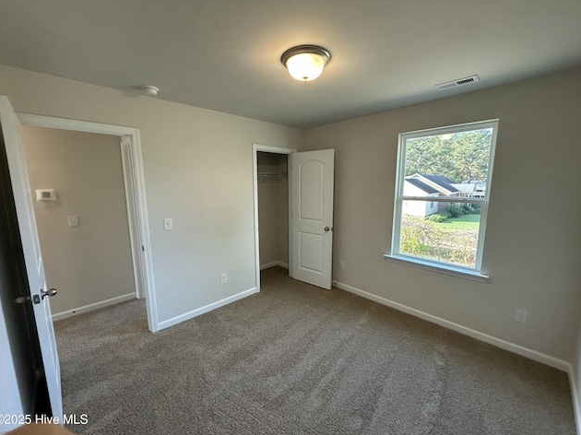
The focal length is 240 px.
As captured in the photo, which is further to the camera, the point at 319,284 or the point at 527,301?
the point at 319,284

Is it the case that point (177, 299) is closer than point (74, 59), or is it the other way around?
point (74, 59)

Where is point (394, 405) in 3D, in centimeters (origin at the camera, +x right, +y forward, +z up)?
(72, 169, -131)

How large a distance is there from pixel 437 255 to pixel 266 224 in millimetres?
2807

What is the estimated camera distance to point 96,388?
71.3 inches

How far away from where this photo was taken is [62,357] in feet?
7.02

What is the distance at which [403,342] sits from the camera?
93.2 inches

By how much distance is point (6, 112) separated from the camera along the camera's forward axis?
4.39 ft

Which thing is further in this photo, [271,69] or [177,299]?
[177,299]

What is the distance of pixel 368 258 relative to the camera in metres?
3.22

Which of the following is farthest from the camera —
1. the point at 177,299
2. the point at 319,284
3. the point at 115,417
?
the point at 319,284

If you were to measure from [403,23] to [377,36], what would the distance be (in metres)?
0.15

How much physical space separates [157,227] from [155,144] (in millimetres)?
836

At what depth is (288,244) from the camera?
447cm

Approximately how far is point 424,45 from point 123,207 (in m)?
3.53

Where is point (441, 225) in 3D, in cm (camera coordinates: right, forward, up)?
(164, 265, -9)

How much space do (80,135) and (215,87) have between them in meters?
1.84

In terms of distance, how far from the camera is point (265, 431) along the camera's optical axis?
1.50 metres

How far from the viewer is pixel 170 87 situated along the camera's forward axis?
2.08 metres

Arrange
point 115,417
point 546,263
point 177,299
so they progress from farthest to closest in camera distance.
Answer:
point 177,299, point 546,263, point 115,417

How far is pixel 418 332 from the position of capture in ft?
8.29

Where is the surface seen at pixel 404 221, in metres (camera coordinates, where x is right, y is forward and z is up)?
(1.37, 2.92, -0.05)

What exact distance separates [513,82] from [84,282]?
15.9 ft
